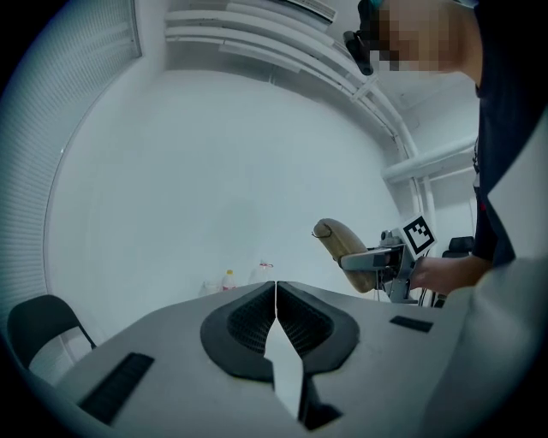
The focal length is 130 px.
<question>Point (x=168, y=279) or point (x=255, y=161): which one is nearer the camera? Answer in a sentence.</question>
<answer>Point (x=168, y=279) is in front.</answer>
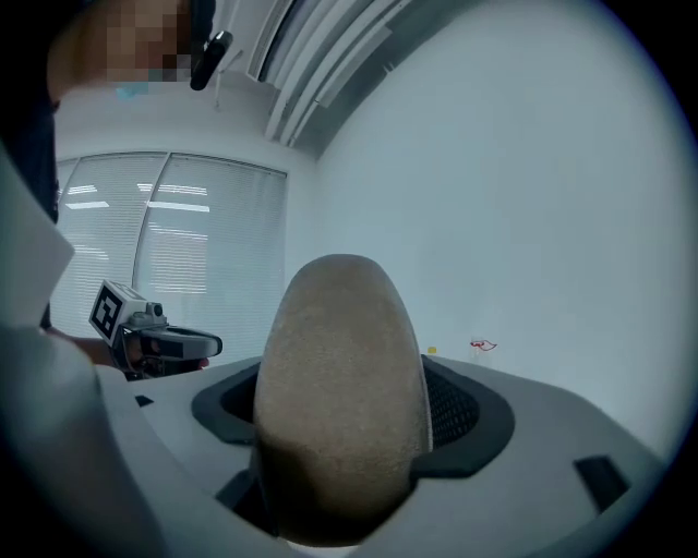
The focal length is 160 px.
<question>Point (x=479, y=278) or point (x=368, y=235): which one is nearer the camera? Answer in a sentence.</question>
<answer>Point (x=479, y=278) is in front.</answer>
